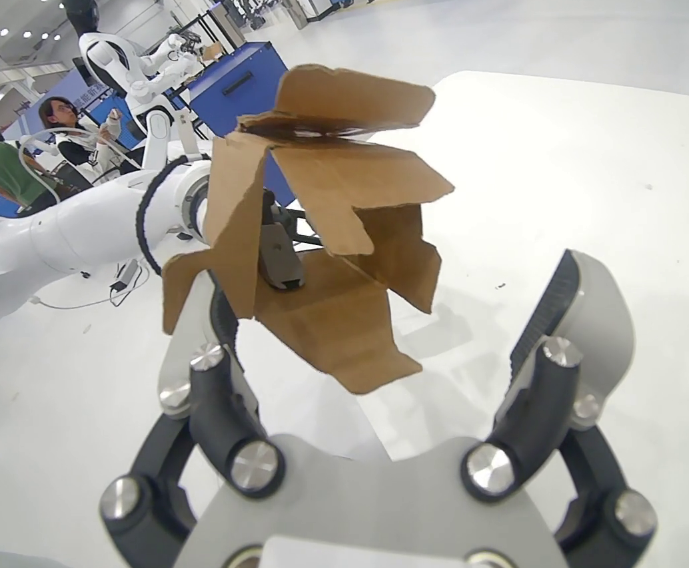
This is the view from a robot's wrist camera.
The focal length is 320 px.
The spot at (608,117) appears at a camera distance of 40.4 centimetres.
The spot at (58,16) appears at a camera distance of 432.1 centimetres.
The spot at (668,247) appears at a camera distance of 28.9 centimetres.
The spot at (608,175) appears at a camera distance of 36.1 centimetres.
